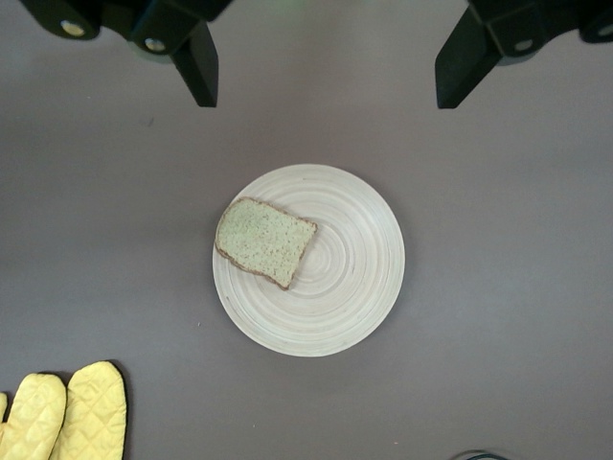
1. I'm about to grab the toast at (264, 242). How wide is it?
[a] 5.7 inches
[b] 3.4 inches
a
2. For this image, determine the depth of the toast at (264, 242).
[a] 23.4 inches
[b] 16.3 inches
a
